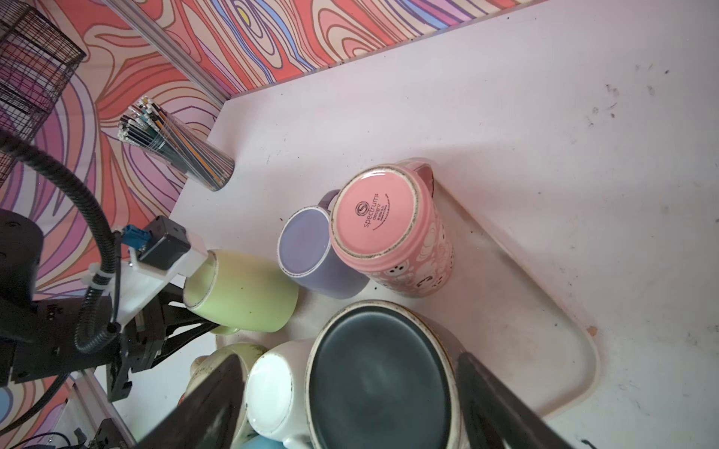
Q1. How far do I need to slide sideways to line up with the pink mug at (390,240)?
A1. 0.034 m to the right

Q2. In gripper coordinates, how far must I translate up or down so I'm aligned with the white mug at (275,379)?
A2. 0.104 m down

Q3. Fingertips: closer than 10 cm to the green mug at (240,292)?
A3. nope

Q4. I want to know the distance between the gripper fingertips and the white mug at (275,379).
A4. ~0.133 m

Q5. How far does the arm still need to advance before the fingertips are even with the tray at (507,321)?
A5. ~0.098 m

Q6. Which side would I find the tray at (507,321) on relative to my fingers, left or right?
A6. right

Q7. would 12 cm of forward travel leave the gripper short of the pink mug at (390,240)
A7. nope

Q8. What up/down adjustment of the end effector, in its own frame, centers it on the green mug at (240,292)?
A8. 0.089 m down

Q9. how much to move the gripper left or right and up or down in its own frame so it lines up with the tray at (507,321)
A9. 0.146 m to the right, 0.085 m down

